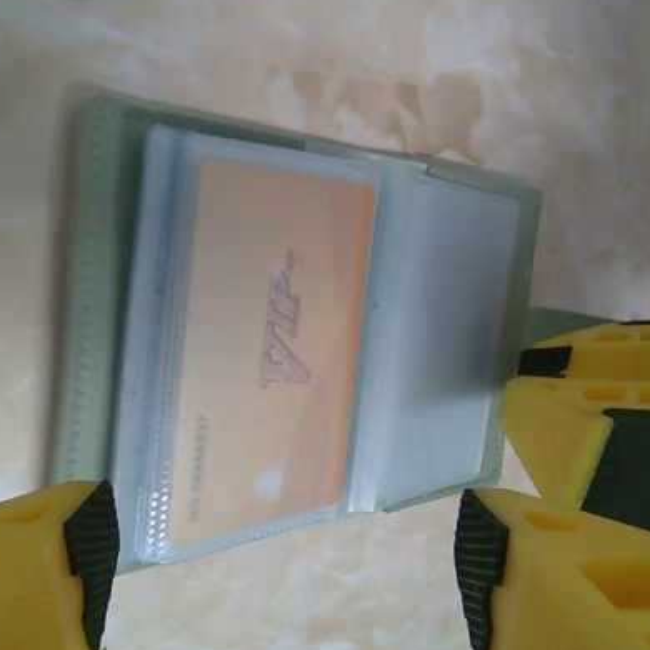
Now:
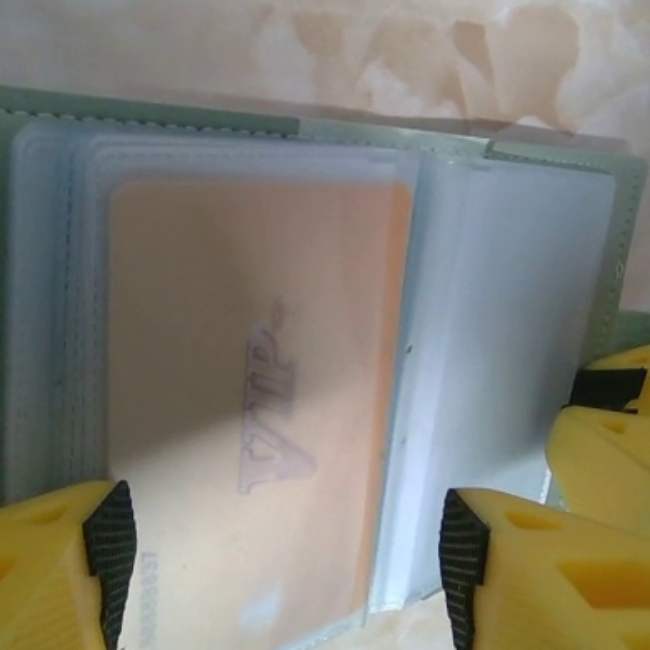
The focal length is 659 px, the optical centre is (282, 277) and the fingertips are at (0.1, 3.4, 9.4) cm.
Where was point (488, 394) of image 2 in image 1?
[428, 347]
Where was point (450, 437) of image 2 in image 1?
[401, 376]
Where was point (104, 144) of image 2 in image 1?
[194, 141]
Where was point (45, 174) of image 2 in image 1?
[161, 159]
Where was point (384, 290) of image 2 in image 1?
[354, 256]
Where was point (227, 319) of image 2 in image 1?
[256, 261]
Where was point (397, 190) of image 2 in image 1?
[366, 189]
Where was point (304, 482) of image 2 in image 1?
[302, 387]
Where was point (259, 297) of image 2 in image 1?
[279, 247]
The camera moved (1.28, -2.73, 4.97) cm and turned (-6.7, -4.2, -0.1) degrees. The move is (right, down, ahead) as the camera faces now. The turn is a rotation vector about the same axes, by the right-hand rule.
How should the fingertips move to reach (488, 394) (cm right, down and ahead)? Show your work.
Match in image 1: (428, 347)
Lens distortion: small
Corrected for the turn = (428, 347) rotated by (6.7, 4.2, 0.1) degrees = (479, 271)
Shift in y = 271 - 394 = -123 px
Pixels from centre = 271 - 277 = -6 px
Depth = (focal length * move down - pixels from centre * move ahead) / shift = (659 * (-2.73) - (-6) * 4.97) / (-123) = (-1799.07 - (-29.82)) / (-123) = -1769.25 / (-123) = 14.4 cm
Right of the camera = (x - centre x) * depth / focal length = (488 - 282) * 14.4 / 659 = 4.5 cm
Down from the camera = (y - centre y) * depth / focal length = (394 - 277) * 14.4 / 659 = 2.6 cm
Offset = (right, down, depth) - fingertips = (4.5, 2.6, 14.4) - (0.1, 3.4, 9.4) = (4.4, -0.8, 5.0) cm
Would closing now pinch that exact spot? no
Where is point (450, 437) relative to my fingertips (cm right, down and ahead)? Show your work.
Match in image 1: (401, 376)
Lens distortion: small
Corrected for the turn = (401, 376) rotated by (6.7, 4.2, 0.1) degrees = (450, 299)
Shift in y = 299 - 437 = -138 px
Pixels from centre = 299 - 277 = 22 px
Depth = (focal length * move down - pixels from centre * move ahead) / shift = (659 * (-2.73) - 22 * 4.97) / (-138) = (-1799.07 - 109.34) / (-138) = -1908.41 / (-138) = 13.8 cm
Right of the camera = (x - centre x) * depth / focal length = (450 - 282) * 13.8 / 659 = 3.5 cm
Down from the camera = (y - centre y) * depth / focal length = (437 - 277) * 13.8 / 659 = 3.4 cm
Offset = (right, down, depth) - fingertips = (3.5, 3.4, 13.8) - (0.1, 3.4, 9.4) = (3.4, 0.0, 4.4) cm
Would closing now pinch that exact spot? no
